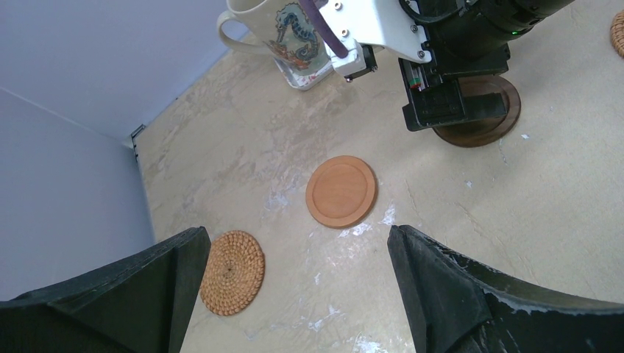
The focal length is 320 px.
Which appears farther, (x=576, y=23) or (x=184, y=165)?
(x=184, y=165)

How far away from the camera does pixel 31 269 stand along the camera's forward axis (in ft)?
1.20

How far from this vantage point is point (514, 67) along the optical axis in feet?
1.12

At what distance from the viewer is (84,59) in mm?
533

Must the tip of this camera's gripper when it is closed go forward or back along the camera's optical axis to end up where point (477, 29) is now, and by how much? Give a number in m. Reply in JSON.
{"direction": "forward", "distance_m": 0.065}

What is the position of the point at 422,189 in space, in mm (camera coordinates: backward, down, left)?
(-341, 10, -113)

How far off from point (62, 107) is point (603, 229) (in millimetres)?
786

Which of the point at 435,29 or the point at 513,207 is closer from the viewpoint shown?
the point at 435,29

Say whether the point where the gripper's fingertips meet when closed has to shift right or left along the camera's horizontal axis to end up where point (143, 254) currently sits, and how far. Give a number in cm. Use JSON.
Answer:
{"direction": "left", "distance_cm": 4.9}

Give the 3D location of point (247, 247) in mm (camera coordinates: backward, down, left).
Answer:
(-411, 88, 90)

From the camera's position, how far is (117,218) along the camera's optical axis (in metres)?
0.52

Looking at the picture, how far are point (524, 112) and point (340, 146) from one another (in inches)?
8.02

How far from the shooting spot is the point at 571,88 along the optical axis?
0.31 metres

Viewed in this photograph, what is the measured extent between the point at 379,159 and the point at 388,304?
0.525ft

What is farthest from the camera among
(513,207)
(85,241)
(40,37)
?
(40,37)

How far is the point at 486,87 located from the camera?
0.34 metres

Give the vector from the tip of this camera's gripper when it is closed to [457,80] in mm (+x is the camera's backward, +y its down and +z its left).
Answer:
(-109, -106, -123)

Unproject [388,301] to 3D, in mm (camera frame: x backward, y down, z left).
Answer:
(-317, 123, -72)

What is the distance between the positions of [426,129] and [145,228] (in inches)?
18.64

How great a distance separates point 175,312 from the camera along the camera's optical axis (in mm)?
114

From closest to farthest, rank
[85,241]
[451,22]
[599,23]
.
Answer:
[451,22] < [599,23] < [85,241]

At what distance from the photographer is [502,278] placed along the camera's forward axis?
0.08 m

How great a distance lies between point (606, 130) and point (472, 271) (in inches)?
11.87

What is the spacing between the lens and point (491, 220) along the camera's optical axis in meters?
0.30

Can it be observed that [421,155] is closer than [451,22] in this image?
No

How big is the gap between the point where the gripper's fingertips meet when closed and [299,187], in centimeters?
26.7

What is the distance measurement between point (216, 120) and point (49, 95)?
300 mm
